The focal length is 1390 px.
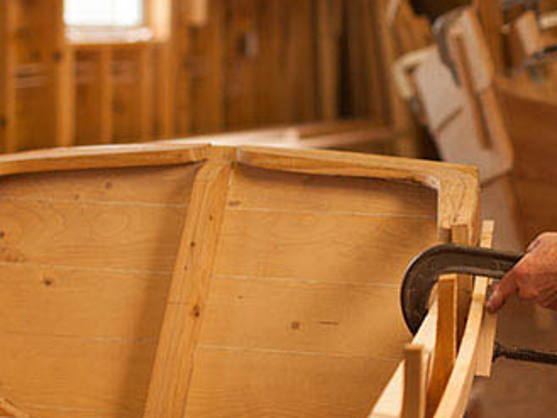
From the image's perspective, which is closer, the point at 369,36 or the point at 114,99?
the point at 114,99

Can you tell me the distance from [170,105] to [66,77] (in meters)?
1.22

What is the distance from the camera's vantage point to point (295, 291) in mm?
3112

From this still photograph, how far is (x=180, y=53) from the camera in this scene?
21.9 feet

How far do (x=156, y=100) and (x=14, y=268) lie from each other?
132 inches

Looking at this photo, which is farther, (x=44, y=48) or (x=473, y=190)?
(x=44, y=48)

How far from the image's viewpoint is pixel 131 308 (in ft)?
10.5

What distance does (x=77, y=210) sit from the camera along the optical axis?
3.31 m

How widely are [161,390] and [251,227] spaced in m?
0.43

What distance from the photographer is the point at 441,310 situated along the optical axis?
2200 millimetres

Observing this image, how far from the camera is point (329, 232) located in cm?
314

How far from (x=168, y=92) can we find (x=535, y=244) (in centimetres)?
465

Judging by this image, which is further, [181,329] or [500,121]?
[500,121]

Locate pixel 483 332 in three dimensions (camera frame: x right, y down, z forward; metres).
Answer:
(0.36, 0.22, 2.44)

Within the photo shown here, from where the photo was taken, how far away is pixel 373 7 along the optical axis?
27.0 ft

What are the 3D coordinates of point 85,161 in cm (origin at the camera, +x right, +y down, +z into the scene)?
(-45, -11, 328)

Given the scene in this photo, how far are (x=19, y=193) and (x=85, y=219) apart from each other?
173mm

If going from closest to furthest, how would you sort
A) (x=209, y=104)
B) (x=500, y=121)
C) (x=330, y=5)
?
1. (x=500, y=121)
2. (x=209, y=104)
3. (x=330, y=5)

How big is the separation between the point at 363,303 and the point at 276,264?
9.2 inches

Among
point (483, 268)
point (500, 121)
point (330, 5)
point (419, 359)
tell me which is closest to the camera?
point (419, 359)

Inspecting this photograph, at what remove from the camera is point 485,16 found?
15.0 ft

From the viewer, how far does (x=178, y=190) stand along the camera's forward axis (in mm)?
3299

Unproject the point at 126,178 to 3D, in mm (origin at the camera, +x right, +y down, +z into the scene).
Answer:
(-363, -73, 3327)
